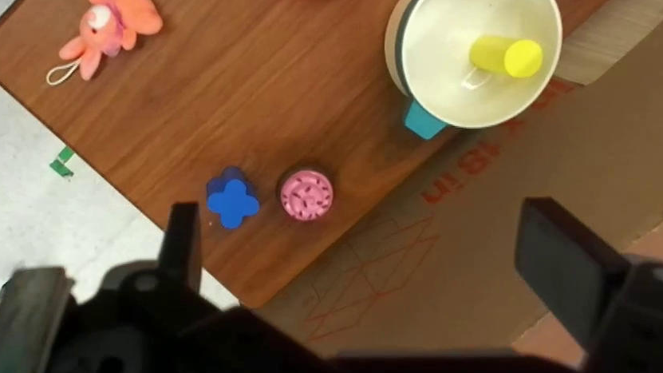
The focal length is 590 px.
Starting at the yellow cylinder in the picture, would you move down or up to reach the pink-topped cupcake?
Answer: down
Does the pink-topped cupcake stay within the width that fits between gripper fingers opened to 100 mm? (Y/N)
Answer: Y.
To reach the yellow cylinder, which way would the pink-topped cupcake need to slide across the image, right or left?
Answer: right
